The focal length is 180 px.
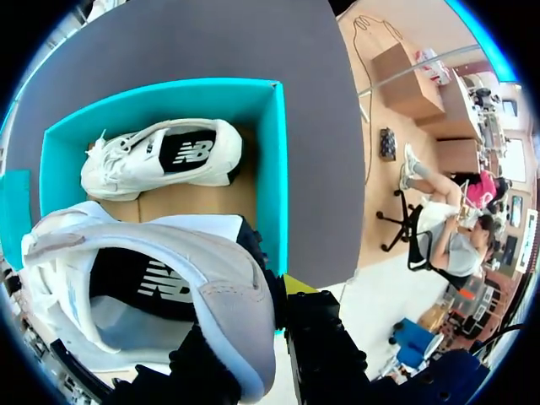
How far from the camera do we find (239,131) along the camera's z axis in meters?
0.277

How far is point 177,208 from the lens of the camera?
0.269 meters

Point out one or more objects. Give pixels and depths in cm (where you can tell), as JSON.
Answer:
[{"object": "box", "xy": [274, 169], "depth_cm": 17.8}, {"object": "held shoe", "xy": [170, 279]}]

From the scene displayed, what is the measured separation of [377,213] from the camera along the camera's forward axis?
1.281 m

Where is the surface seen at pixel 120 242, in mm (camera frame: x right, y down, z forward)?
(-76, 18, 67)

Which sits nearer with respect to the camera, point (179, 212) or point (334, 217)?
point (179, 212)

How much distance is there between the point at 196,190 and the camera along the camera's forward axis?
274 mm

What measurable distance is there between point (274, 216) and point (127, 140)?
0.205 metres

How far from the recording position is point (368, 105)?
1.166 meters

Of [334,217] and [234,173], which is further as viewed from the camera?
[334,217]

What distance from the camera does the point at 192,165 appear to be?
22.6 centimetres

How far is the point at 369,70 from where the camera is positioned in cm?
111.7

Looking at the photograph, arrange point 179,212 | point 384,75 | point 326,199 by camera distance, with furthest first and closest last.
point 384,75 > point 326,199 > point 179,212

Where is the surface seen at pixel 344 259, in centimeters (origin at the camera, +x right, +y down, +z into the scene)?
(17.2, 11.9, 36.5)

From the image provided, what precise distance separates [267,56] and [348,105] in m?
0.205

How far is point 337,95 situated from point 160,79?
0.369m

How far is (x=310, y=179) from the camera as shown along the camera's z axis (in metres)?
0.322

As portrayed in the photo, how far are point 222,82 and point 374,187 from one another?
1.424 meters
